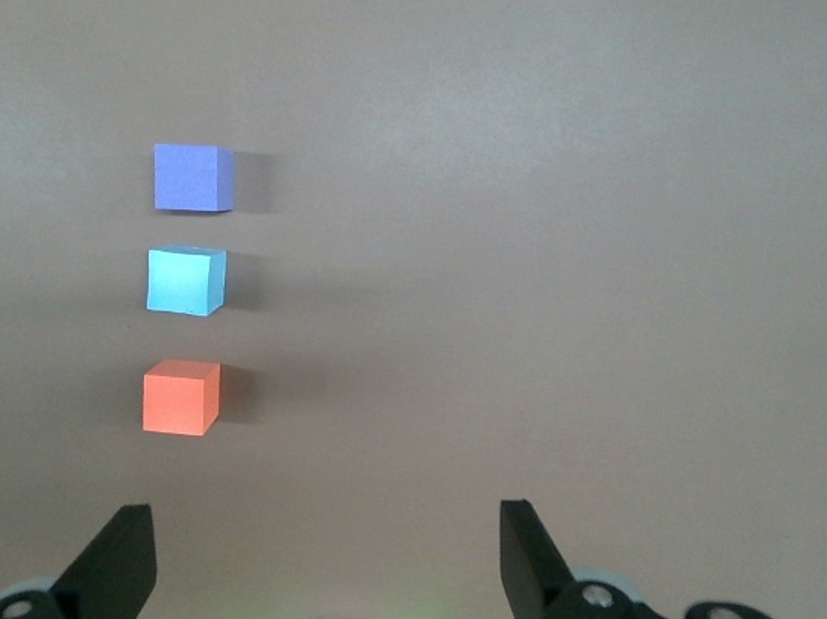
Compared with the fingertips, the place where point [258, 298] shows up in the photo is higher.
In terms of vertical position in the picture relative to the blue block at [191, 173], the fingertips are further down.
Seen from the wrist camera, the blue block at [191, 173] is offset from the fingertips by 14.7 cm to the left.
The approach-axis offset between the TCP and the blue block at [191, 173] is 39.9 cm.
